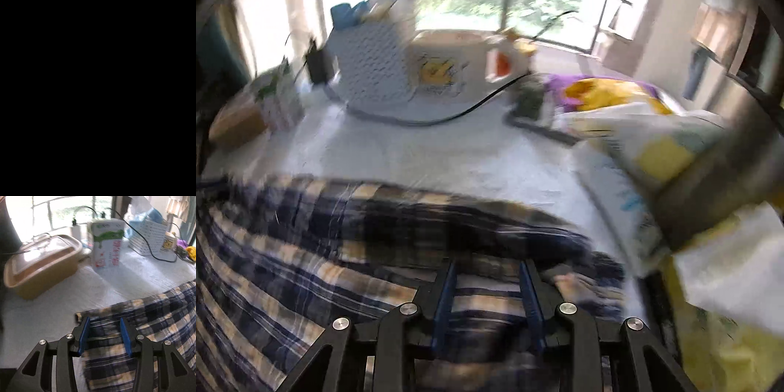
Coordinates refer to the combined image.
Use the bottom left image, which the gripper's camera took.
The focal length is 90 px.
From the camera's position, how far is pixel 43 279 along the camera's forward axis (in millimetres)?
139

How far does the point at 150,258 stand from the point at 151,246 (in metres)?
0.041

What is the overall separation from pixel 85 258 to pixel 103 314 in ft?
0.538

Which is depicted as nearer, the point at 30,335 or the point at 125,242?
the point at 30,335

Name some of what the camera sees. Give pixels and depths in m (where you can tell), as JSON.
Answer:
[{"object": "plaid pants", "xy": [181, 316], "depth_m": 0.109}, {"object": "tan lidded container", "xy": [42, 265], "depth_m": 0.131}, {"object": "mug", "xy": [168, 243], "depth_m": 0.221}, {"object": "white-covered table", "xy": [120, 280], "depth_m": 0.182}, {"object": "milk carton", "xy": [107, 244], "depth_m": 0.157}, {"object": "black cable", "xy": [150, 249]}]

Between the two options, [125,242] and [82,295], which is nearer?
[82,295]

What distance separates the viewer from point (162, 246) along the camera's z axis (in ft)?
0.782

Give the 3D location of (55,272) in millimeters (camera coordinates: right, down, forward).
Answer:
(-76, -38, 149)

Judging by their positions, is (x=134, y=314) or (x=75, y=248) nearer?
(x=134, y=314)

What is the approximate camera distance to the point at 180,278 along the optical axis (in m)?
0.189

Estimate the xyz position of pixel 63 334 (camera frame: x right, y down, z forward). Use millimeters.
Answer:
(-51, 60, 122)

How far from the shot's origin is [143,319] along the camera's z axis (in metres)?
0.116

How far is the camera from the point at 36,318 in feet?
0.437

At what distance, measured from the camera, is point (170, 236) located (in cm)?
20.9

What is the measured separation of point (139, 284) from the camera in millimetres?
177

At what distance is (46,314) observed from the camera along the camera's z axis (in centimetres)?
14.0

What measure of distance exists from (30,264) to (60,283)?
0.075 metres

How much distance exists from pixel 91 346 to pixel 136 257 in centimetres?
24.2
